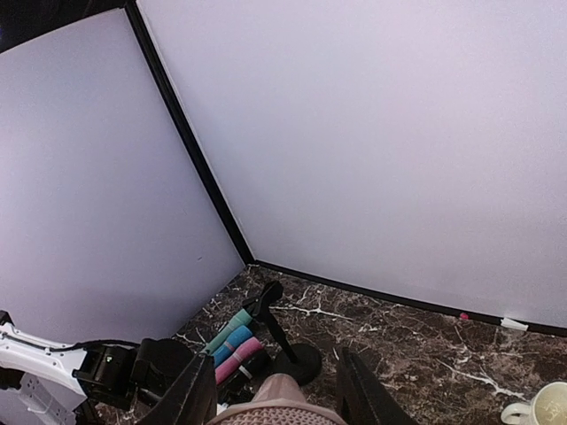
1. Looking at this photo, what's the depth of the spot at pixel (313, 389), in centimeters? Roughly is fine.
Close to 55 cm.
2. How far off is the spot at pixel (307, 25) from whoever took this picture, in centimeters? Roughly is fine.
It's 46 cm away.
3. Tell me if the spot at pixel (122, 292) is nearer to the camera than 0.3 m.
no
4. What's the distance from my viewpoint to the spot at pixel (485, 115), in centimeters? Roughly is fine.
Its depth is about 36 cm.
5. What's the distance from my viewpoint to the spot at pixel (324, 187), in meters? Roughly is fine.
Close to 0.66 m.
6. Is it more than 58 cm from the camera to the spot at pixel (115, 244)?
yes
